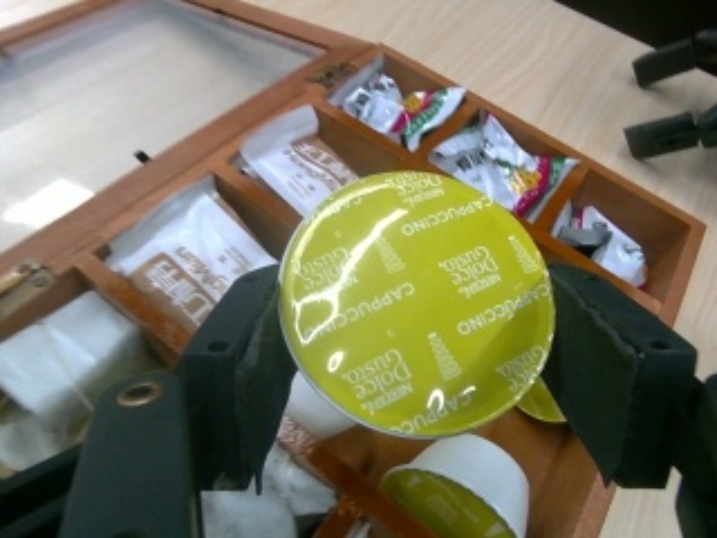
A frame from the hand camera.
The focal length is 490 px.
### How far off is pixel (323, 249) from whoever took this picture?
9.1 cm

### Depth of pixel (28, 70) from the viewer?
29.0 cm

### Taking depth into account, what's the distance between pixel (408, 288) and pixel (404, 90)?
20.9 cm

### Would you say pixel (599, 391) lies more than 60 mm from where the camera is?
Yes

